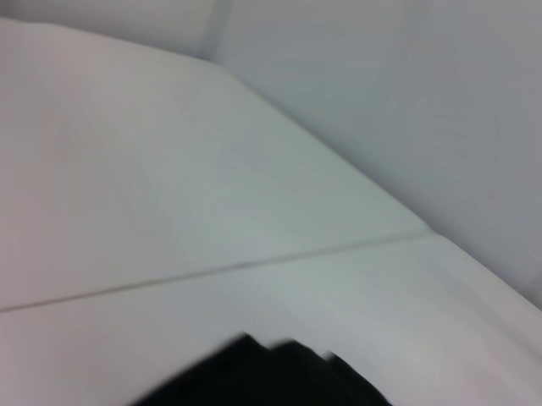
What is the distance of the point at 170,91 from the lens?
0.79 m

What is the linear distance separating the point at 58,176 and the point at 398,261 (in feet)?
1.41

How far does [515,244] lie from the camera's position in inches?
32.10

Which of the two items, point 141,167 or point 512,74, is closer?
point 141,167

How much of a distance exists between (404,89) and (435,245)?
29.0 cm

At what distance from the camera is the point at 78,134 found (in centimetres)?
54.1

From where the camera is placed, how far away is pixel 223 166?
656 mm

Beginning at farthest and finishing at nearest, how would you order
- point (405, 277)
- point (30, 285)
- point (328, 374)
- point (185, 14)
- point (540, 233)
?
1. point (185, 14)
2. point (540, 233)
3. point (405, 277)
4. point (328, 374)
5. point (30, 285)

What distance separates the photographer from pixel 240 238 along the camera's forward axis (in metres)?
0.53

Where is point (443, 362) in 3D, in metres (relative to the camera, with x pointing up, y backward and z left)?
(-0.157, -0.522, -0.178)

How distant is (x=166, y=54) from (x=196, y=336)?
27.15 inches

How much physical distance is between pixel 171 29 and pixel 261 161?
0.41 m

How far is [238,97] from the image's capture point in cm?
94.5

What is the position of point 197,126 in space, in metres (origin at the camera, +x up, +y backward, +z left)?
(0.112, -0.721, 0.094)

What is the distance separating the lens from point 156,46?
0.99 meters

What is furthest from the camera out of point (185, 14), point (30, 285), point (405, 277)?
point (185, 14)

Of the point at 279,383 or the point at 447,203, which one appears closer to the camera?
the point at 279,383

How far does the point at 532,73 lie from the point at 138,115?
0.58 metres

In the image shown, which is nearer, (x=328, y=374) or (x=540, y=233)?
(x=328, y=374)

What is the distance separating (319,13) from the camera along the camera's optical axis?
1.00 metres

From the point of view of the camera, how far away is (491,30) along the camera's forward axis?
0.81 m

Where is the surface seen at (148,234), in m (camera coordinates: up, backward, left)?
(-0.025, -0.452, 0.102)

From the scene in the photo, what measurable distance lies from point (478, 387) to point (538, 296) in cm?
35.1
